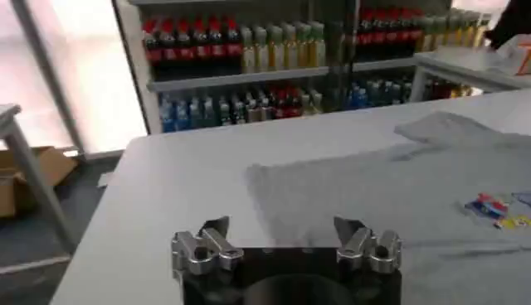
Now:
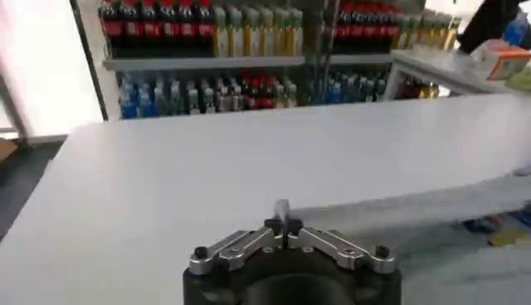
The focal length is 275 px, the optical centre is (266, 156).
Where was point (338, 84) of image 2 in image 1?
[363, 90]
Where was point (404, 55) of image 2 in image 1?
[428, 58]
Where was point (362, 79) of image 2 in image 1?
[387, 83]
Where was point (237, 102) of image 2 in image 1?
[265, 113]
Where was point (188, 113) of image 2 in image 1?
[221, 125]
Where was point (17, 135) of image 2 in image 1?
[76, 153]
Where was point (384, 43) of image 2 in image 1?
[408, 47]
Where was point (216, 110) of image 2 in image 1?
[246, 121]
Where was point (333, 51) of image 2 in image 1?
[356, 59]
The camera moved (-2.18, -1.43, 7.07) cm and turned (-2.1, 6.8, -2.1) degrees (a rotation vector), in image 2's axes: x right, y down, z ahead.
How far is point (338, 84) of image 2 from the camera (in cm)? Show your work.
Match in image 1: (363, 90)
Lens distortion: small
Corrected for the turn = (363, 90) rotated by (2.1, -6.8, 2.1) degrees = (331, 85)
Parallax in x = 331 - 338 = -7 px, too small to triangulate
Estimated depth ≈ 148.2 cm
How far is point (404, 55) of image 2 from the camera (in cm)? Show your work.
Match in image 1: (428, 58)
Lens distortion: small
Corrected for the turn = (428, 58) rotated by (2.1, -6.8, 2.1) degrees = (392, 58)
Parallax in x = 392 - 404 = -12 px
Pixels from centre = 392 - 266 = 126 px
Depth = (focal length × move right - pixels from centre × move ahead) / parallax = (275 × (-2.18) - 126 × 7.07) / (-12) = (-599.5 - 890.82) / (-12) = -1490.32 / (-12) = 124.2 cm
